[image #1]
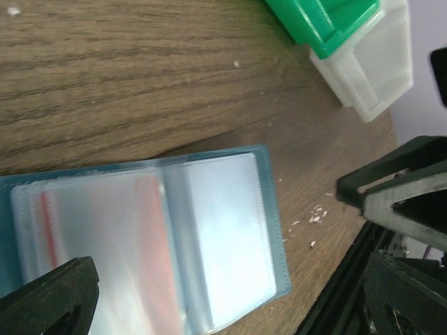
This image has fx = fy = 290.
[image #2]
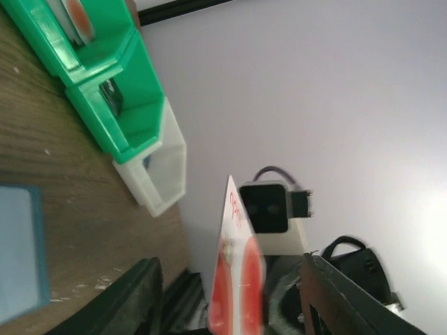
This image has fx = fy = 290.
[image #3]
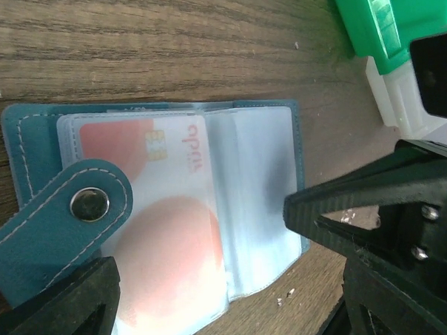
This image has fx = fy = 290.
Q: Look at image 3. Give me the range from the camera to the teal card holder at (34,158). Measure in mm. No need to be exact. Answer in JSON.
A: {"value_mm": 88}
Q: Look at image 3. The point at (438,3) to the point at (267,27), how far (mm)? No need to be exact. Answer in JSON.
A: {"value_mm": 214}
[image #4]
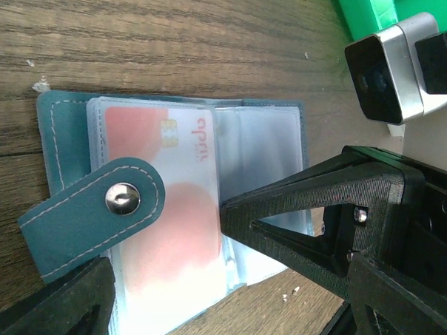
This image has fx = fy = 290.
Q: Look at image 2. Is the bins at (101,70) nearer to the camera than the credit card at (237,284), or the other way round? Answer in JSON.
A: {"value": "credit card"}
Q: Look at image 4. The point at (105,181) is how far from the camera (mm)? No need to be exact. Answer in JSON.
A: {"value_mm": 82}
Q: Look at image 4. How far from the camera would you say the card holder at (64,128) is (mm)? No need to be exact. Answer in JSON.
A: {"value_mm": 99}
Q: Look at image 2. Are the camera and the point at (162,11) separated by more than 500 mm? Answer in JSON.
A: {"value": true}
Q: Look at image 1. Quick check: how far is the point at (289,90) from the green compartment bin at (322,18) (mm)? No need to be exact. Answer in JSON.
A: {"value_mm": 70}
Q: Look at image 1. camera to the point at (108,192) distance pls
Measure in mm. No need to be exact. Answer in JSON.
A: {"value_mm": 129}
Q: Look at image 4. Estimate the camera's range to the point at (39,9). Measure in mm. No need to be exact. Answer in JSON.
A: {"value_mm": 99}
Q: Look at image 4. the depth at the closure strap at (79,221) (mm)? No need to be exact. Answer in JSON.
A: {"value_mm": 81}
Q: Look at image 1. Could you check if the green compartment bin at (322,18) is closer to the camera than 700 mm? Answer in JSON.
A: {"value": true}
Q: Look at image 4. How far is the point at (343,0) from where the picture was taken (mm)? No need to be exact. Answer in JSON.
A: {"value_mm": 264}
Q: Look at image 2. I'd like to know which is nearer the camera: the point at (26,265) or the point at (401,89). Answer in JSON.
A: {"value": "point at (26,265)"}
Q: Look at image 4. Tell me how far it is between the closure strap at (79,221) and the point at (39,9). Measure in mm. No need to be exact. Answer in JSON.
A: {"value_mm": 75}
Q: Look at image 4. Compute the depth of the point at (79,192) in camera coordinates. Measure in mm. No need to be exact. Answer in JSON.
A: {"value_mm": 80}
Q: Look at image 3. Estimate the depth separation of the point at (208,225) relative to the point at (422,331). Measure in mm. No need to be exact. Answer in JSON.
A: {"value_mm": 73}
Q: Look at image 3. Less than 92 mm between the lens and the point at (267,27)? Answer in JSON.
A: {"value": false}
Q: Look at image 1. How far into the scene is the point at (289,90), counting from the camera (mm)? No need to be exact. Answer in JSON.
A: {"value_mm": 284}
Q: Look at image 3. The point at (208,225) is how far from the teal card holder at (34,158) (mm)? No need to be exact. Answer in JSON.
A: {"value_mm": 72}
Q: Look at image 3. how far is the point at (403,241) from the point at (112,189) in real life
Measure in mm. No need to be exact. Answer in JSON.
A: {"value_mm": 137}
